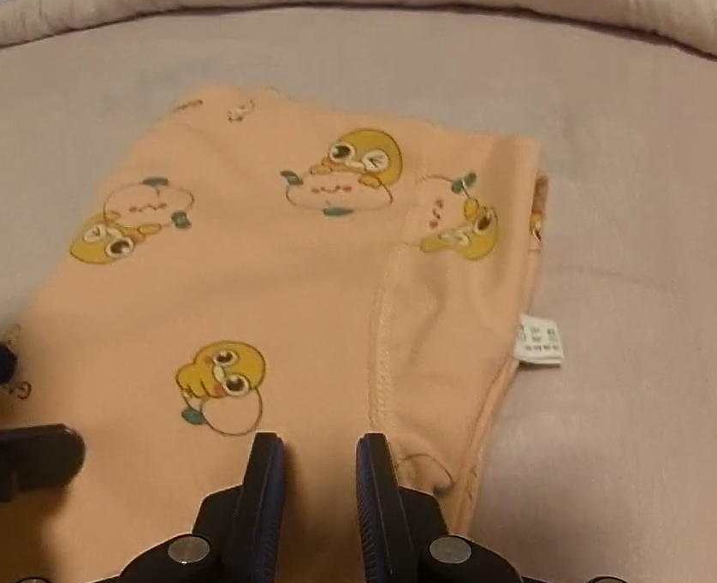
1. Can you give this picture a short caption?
Peach garment with yellow cartoon characters
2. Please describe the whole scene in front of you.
A peach-coloured piece of clothing printed with yellow cartoon characters lies on a pale, plain cloth surface. Black gripper fingers reach in from the bottom of the view, and another dark part shows at the left edge.
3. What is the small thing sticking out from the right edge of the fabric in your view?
A white label
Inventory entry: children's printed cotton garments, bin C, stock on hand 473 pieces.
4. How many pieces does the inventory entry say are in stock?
The entry lists 473 pieces in stock.
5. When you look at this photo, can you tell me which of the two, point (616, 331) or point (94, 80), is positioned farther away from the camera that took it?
Point (94, 80).
